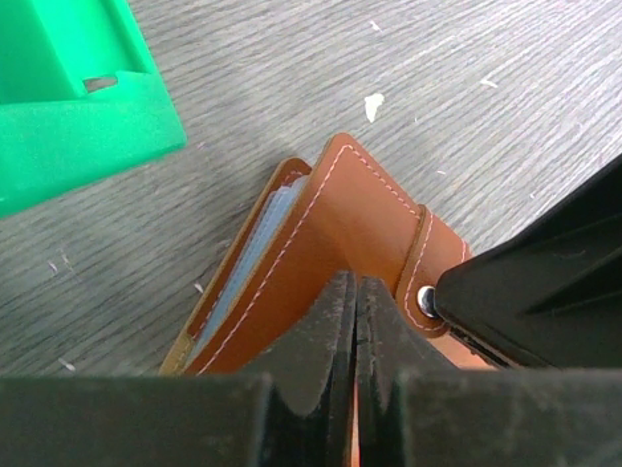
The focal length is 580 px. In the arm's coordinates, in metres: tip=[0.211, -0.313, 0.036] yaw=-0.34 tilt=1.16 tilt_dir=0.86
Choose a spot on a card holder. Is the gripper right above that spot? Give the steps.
Card holder: pixel (337, 220)
Spot straight below the gripper: (353, 287)
Error right in the image ≈ -0.006 m
Error up in the image ≈ 0.017 m
Image right, in the arm's axes = (cos(yaw), sin(yaw)) = (cos(-0.34), sin(-0.34)) = (0.943, -0.333)
Image up, in the arm's axes = (-sin(yaw), cos(yaw)) = (0.333, 0.943)
Move = error right · image right + error up · image up = -0.006 · (0.943, -0.333) + 0.017 · (0.333, 0.943) = (0.000, 0.018) m
New position = tip + move = (0.211, -0.313) + (0.000, 0.018) = (0.211, -0.295) m
Length of the move = √(0.000² + 0.018²) = 0.018 m
Lined up (within 0.02 m)? 0.018 < 0.02, so yes
